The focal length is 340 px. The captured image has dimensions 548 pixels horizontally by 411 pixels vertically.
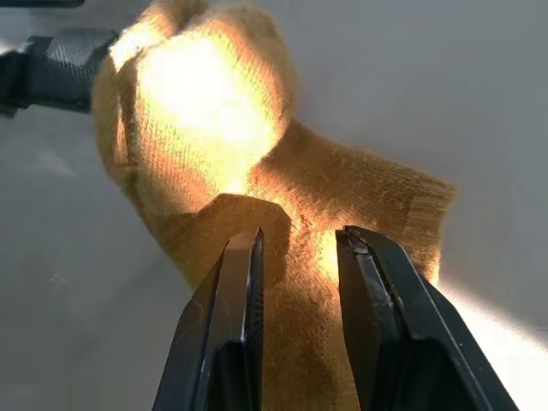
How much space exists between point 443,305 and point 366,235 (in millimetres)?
25

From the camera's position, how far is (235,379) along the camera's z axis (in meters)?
0.06

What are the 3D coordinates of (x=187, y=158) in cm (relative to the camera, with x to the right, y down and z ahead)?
(-2.3, -1.4, 9.8)

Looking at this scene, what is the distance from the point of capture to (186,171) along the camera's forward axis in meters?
0.10

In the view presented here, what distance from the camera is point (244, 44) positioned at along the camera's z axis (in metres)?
0.09

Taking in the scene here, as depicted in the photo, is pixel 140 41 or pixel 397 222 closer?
pixel 140 41

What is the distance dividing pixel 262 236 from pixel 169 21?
0.06 meters

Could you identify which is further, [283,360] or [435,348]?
[283,360]

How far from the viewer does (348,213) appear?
112 mm

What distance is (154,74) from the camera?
8.4 cm

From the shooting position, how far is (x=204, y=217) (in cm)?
11.3

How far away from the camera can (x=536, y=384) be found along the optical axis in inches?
4.07

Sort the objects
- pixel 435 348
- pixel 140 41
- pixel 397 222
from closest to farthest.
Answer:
1. pixel 435 348
2. pixel 140 41
3. pixel 397 222

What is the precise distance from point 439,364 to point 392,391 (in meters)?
0.01

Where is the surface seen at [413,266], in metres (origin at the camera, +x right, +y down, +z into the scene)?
(0.031, 0.013, 0.071)

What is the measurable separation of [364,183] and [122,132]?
0.08 m

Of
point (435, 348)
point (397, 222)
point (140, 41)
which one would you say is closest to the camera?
point (435, 348)

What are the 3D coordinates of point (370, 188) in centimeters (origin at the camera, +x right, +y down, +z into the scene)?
(3.5, -0.6, 11.5)

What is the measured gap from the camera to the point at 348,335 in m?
0.08

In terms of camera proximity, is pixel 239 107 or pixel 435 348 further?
pixel 239 107

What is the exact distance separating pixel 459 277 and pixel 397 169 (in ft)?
0.14

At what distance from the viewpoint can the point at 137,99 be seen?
0.275 feet

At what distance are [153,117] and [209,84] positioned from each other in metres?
0.02
